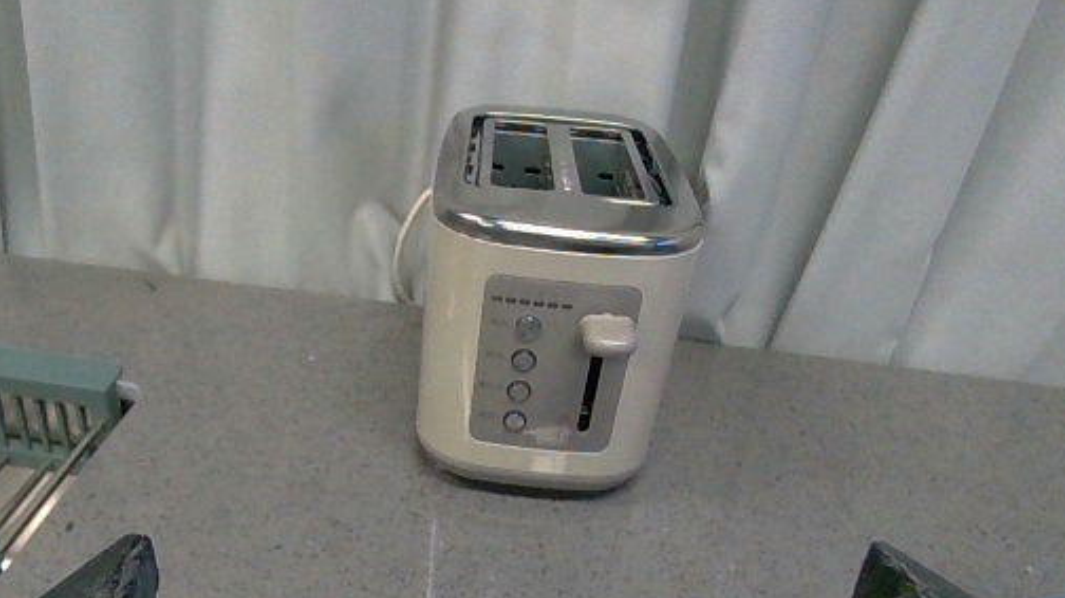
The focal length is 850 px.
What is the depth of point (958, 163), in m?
0.605
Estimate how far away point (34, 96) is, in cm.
69.3
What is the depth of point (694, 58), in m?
0.624
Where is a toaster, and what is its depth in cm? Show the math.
Position in the image: (563, 210)
Edge pixels: (424, 290), (684, 308)
Size in pixels = √((684 − 424)² + (308 − 290)²) = 261 px
Physical size ≈ 14.4 cm
Depth = focal length × physical size ÷ size in pixels = 850 × 14.4 ÷ 261 = 46.9 cm
